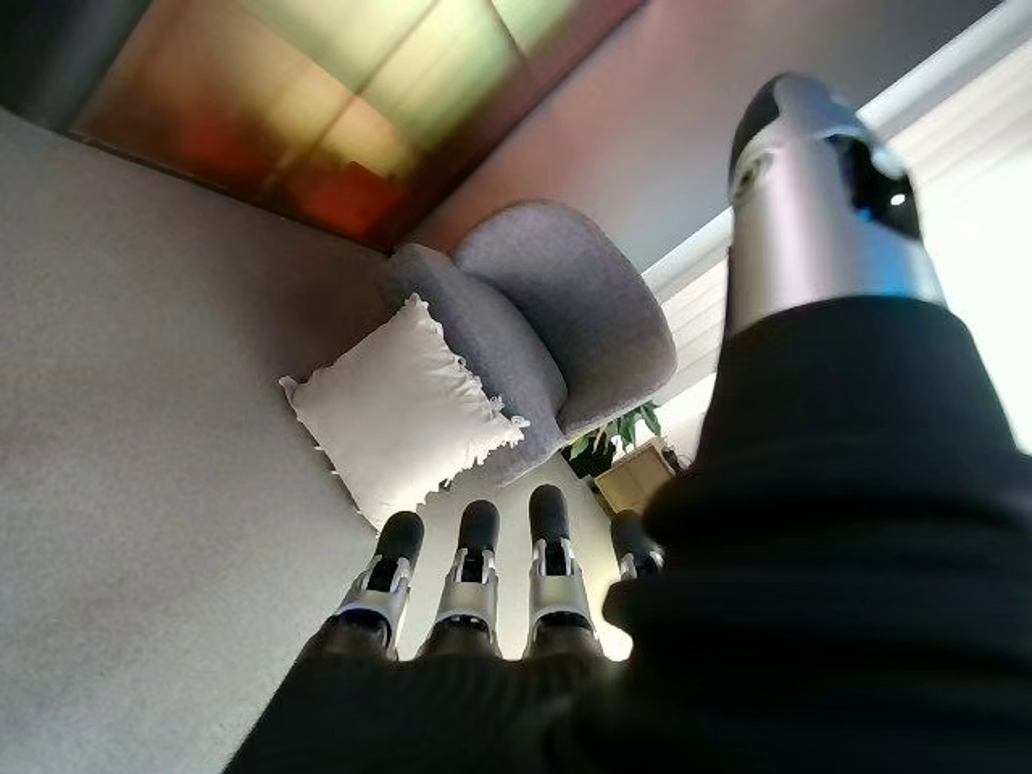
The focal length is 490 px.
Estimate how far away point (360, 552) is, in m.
1.083
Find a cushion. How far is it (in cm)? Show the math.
Pixel: (399, 415)
Edge pixels: (361, 342), (449, 477)
Span in the image = √((449 − 361)² + (477 − 342)²) = 161 px
Actual span ≈ 37.0 cm
Depth = focal length × actual span ÷ span in the image = 490 × 37.0 ÷ 161 = 112.6 cm
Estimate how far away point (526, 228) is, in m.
1.502
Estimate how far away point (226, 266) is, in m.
1.245
